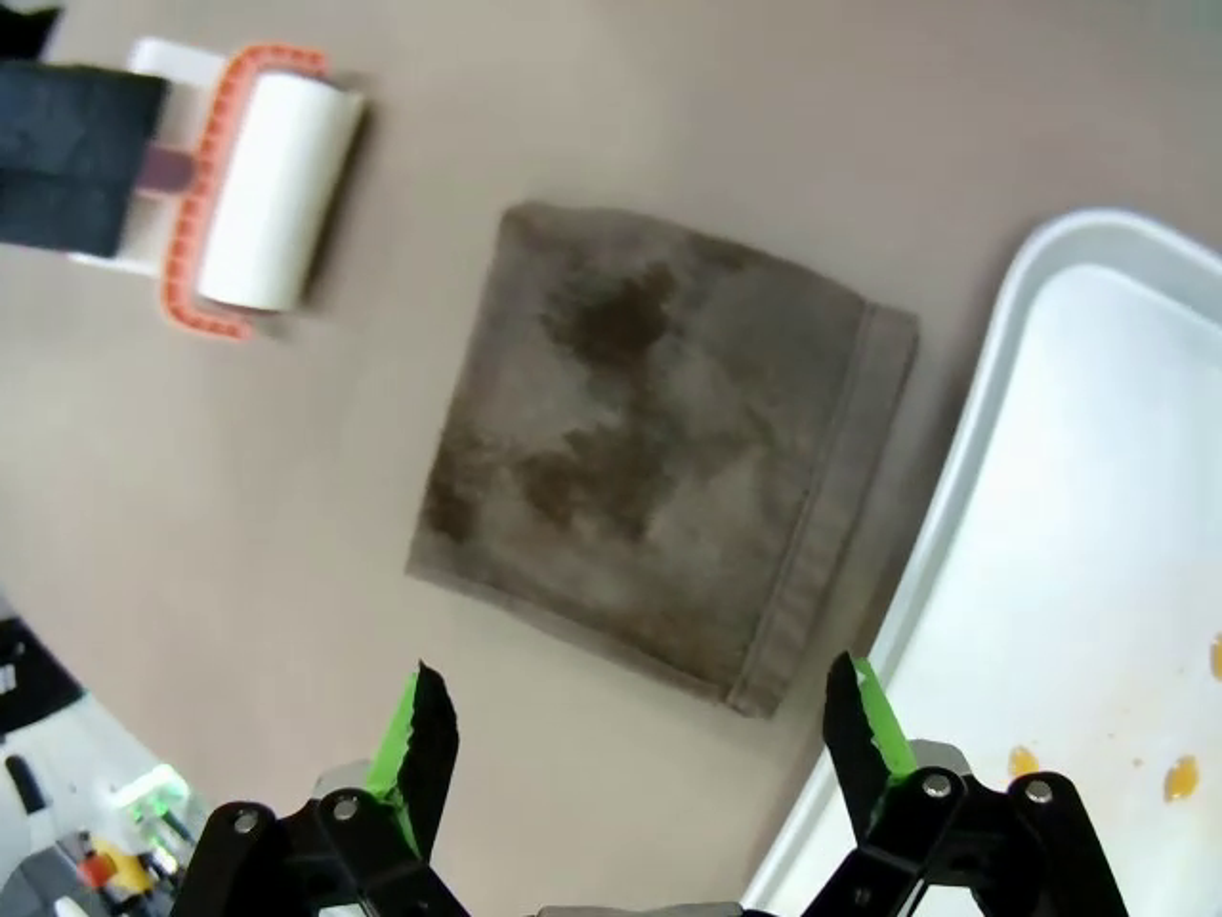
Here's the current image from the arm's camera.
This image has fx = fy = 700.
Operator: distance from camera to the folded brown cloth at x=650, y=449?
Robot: Maybe 25.6 cm.
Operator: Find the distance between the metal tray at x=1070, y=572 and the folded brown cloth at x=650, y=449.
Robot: They're about 16.7 cm apart.
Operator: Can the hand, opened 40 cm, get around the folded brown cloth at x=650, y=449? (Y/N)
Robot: Y
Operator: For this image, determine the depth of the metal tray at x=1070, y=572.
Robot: About 22.0 cm from the camera.
